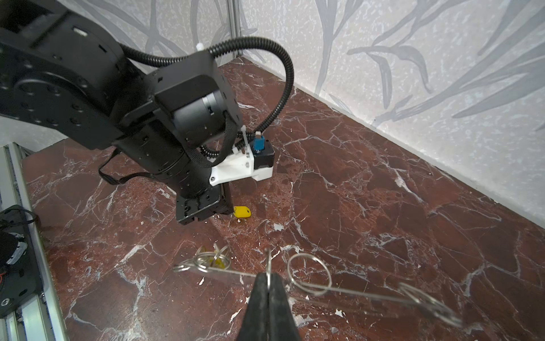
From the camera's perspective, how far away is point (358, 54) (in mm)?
491

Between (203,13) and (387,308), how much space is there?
34.45 inches

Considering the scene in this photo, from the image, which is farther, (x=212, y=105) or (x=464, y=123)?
(x=464, y=123)

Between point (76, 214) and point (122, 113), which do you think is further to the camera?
point (76, 214)

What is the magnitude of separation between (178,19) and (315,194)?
65.2 centimetres

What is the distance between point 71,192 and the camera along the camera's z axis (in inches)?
16.39

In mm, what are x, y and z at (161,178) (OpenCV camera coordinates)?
(-118, 6, 218)

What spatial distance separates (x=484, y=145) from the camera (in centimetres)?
40.9

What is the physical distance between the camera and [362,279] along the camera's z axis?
32.4 centimetres

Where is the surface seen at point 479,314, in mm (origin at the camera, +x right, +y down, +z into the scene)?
(333, 208, 298)

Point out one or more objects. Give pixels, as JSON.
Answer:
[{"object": "large ring", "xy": [309, 274]}, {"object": "small rings", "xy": [206, 261]}, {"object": "keyring", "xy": [242, 212]}]

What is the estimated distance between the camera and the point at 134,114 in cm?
15.5

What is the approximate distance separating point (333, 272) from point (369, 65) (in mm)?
467

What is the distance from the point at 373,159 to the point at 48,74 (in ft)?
1.733

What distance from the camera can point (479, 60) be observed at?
0.353 meters

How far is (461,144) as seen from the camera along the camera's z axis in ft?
1.425

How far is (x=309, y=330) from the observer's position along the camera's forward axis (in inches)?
11.28

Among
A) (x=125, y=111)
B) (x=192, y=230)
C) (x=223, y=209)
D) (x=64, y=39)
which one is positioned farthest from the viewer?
(x=192, y=230)
